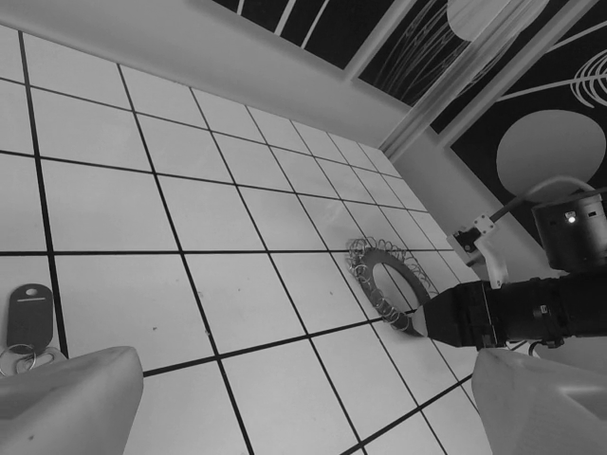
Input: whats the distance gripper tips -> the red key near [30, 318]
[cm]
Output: The gap from the gripper tips to the red key near [30, 318] is around 21.3 centimeters.
